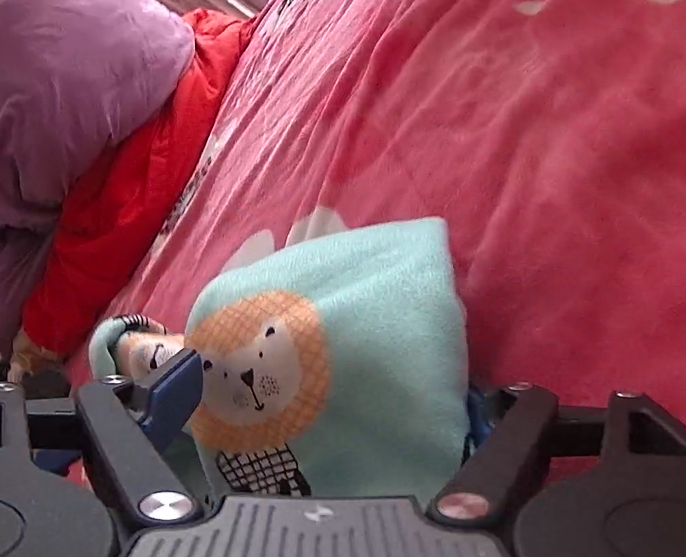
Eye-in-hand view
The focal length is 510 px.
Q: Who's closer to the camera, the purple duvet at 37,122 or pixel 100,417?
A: Pixel 100,417.
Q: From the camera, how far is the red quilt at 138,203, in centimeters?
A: 66 cm.
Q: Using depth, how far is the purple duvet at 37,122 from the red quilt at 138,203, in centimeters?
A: 19 cm.
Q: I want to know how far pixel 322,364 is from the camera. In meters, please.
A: 0.12 m.
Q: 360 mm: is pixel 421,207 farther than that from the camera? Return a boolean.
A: False
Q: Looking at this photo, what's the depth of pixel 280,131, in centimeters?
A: 42 cm.
